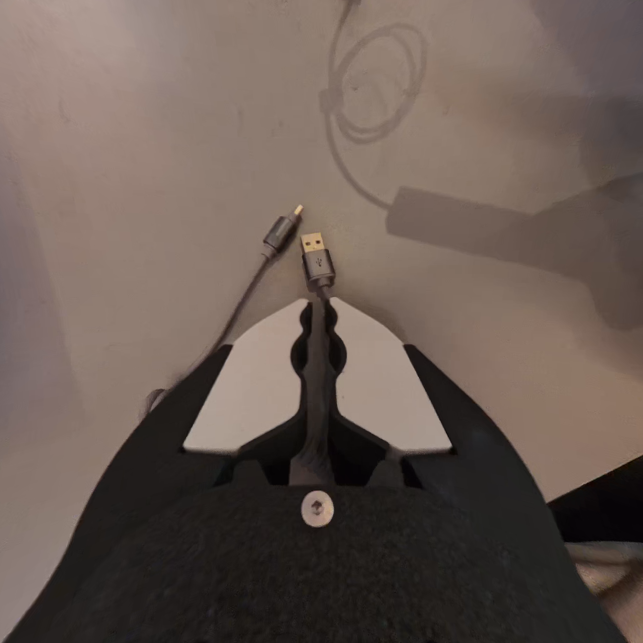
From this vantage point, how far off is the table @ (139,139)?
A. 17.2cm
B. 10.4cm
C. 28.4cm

A. 17.2cm

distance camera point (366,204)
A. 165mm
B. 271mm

A. 165mm

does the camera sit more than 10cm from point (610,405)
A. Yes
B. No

A. Yes

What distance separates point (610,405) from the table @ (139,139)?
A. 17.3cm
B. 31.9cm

B. 31.9cm

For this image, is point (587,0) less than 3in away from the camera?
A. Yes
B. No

B. No

